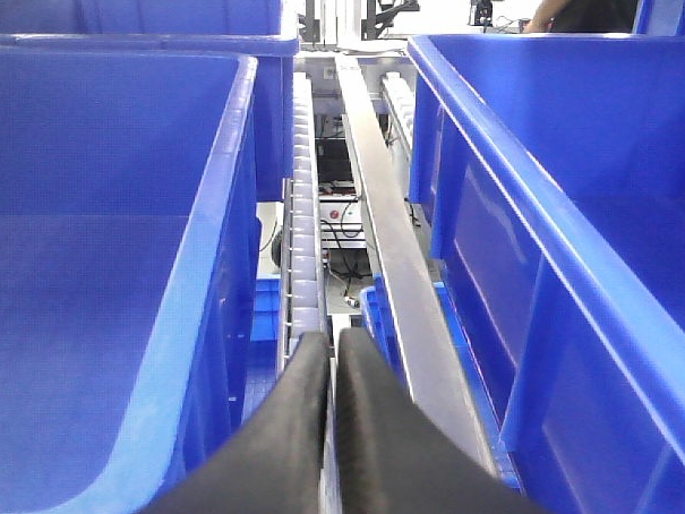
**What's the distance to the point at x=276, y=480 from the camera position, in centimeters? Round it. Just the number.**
7

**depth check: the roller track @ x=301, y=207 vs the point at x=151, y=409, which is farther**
roller track @ x=301, y=207

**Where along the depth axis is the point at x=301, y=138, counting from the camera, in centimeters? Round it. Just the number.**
75

